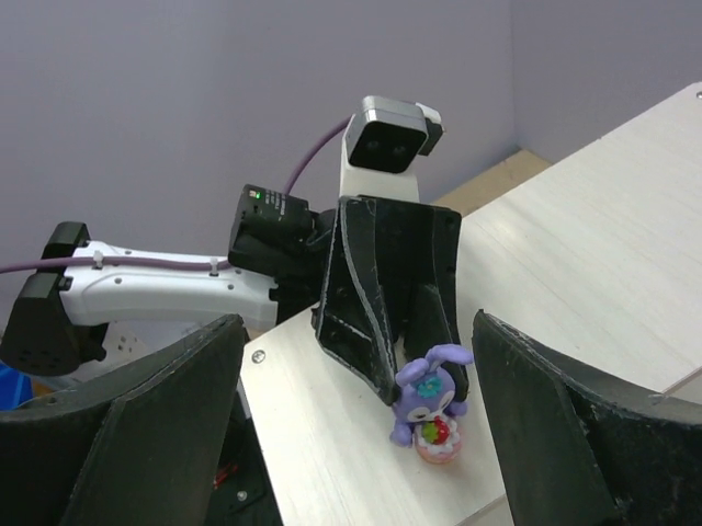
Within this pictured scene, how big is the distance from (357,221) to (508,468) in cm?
17.4

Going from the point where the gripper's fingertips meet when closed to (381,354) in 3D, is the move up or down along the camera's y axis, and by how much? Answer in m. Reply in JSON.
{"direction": "down", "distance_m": 0.028}

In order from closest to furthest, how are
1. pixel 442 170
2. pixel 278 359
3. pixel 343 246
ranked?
1. pixel 343 246
2. pixel 278 359
3. pixel 442 170

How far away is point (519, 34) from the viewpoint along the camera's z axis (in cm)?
76.9

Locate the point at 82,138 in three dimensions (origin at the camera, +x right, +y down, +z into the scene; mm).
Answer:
(-390, -185, 600)

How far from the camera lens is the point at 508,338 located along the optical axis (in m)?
0.116

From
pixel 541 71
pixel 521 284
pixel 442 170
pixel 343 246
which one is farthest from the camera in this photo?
pixel 442 170

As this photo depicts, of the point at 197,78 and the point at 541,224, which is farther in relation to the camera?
the point at 197,78

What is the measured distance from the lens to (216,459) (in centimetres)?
12.2

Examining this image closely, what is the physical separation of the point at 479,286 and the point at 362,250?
0.125 meters

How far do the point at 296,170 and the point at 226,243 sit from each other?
0.656 ft

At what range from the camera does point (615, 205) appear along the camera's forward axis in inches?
13.61

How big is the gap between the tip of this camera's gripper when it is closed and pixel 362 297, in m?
0.098

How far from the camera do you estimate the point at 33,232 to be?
0.648 metres

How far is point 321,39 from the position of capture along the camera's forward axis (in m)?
0.656

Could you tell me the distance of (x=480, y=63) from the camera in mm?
796

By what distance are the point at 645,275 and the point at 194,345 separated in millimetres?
308

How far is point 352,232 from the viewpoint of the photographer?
10.11 inches

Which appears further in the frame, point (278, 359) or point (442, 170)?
point (442, 170)

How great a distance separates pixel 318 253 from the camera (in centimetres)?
37.1

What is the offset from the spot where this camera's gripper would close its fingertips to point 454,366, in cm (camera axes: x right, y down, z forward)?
(5.3, 3.5, 8.5)

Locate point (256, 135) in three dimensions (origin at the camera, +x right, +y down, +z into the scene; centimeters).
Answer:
(-17.0, -22.0, 70.4)

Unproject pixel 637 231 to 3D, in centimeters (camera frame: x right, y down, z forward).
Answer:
(21.0, -2.9, 32.3)

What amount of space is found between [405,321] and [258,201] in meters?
0.153

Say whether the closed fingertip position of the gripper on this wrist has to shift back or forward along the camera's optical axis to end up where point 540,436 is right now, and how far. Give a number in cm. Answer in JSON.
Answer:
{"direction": "back", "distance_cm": 5.7}

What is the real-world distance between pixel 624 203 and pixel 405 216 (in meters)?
0.194

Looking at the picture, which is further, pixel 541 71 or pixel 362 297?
pixel 541 71
